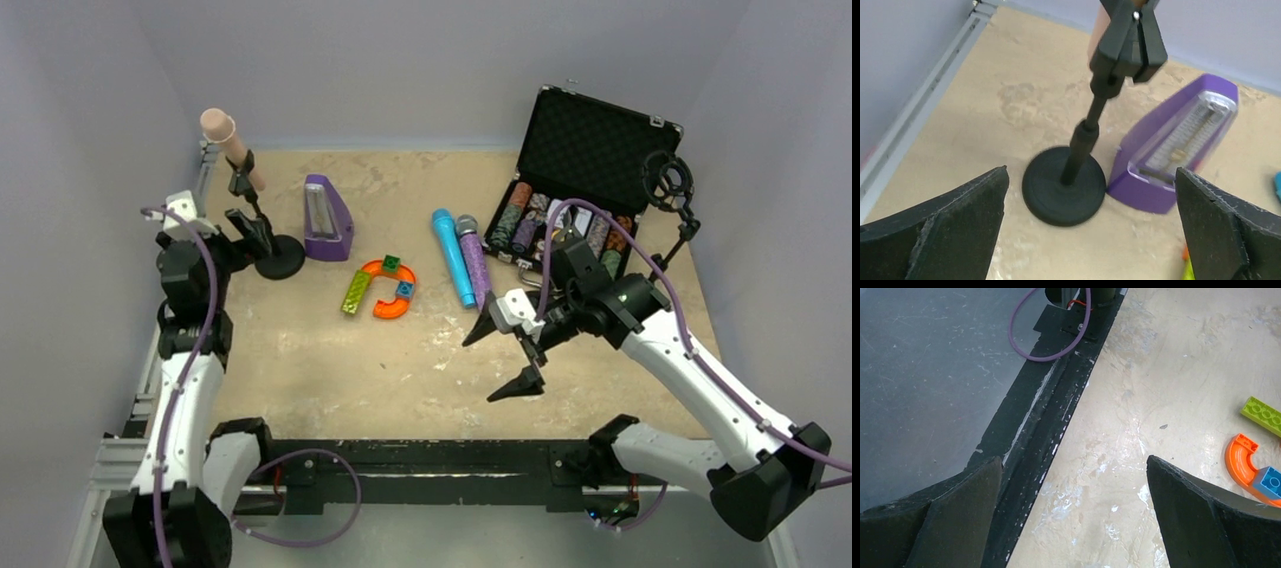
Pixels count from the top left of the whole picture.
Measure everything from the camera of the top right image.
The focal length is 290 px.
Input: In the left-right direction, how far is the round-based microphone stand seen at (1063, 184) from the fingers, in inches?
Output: 1.9 to the left
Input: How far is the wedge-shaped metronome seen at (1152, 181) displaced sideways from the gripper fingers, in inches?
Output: 2.5 to the right
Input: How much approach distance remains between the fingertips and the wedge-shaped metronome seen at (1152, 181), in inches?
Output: 4.1
